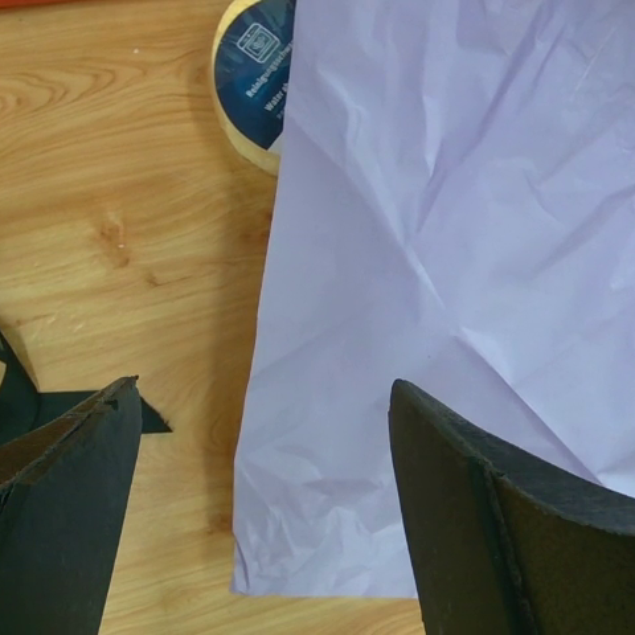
In which direction and by how much should the end effector translate sideways to align with the dark blue label at column 250, row 73, in cm? Left: 1 centimeter.
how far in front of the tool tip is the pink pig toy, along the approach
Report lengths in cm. Not in the image.
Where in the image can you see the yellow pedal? No yellow pedal in view.
